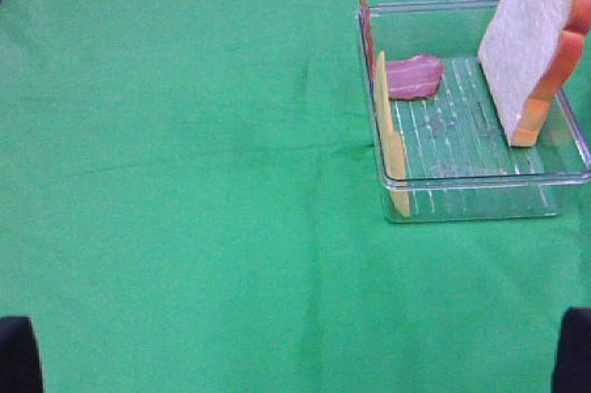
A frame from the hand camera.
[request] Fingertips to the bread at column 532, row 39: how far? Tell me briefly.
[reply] The bread at column 532, row 39 sits 0.387 metres from the gripper's fingertips.
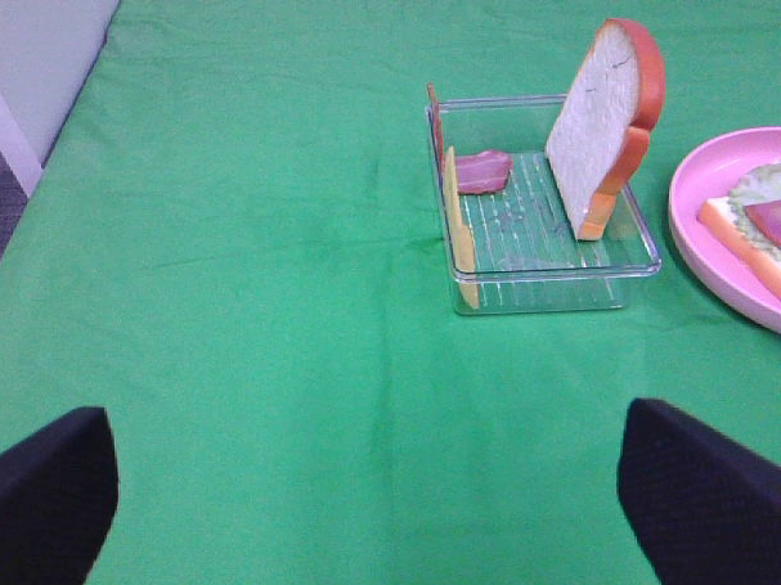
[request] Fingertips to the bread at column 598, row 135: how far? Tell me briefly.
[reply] The bread at column 598, row 135 sits 0.387 metres from the gripper's fingertips.
